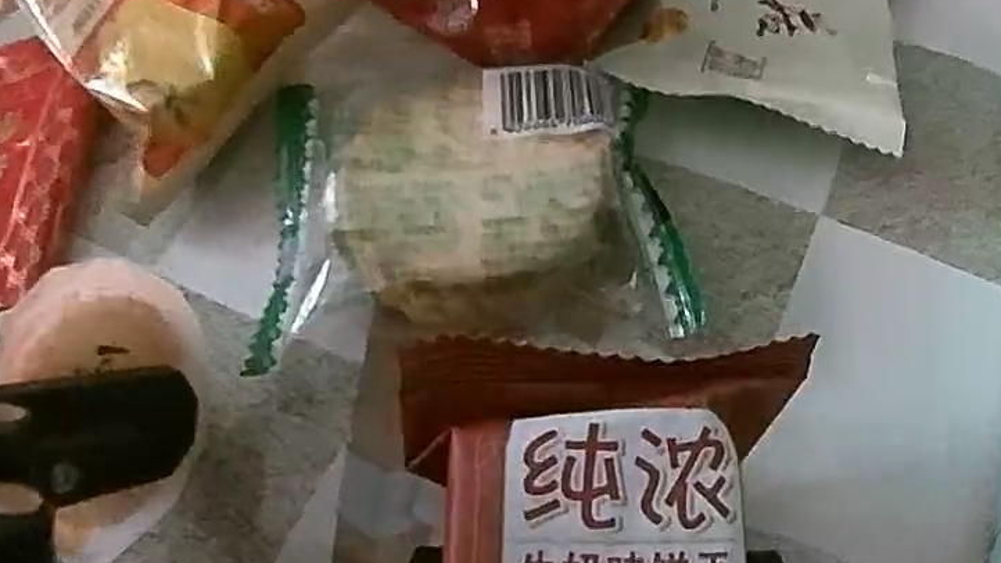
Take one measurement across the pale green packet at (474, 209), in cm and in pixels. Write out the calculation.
True span ≈ 7.1 cm
Edge pixels: (279, 225), (658, 194)
Span in pixels = sqrt((658 - 279)^2 + (225 - 194)^2) = 380 px
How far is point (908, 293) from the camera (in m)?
0.155
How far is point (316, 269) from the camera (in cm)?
15.6
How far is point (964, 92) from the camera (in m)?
0.182
